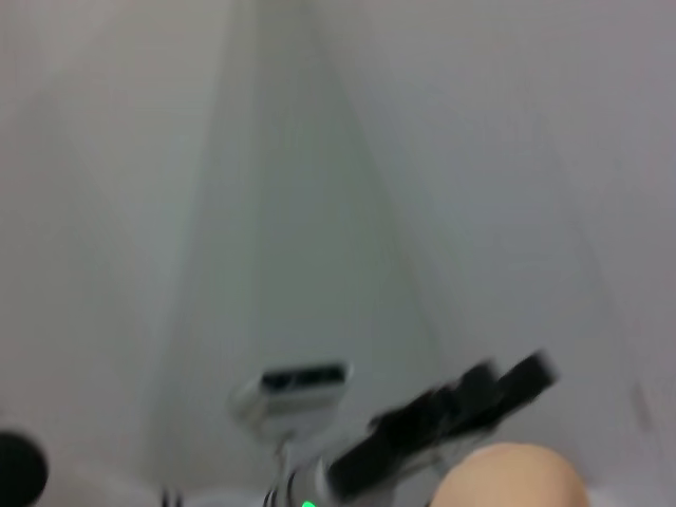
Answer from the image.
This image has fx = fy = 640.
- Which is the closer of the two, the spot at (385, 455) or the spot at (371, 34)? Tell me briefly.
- The spot at (385, 455) sits closer.
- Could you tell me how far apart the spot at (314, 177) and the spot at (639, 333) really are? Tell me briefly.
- About 12 inches.
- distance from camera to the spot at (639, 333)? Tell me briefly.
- It's roughly 22 inches from the lens.
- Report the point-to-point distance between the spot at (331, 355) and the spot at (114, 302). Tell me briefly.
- approx 8 inches
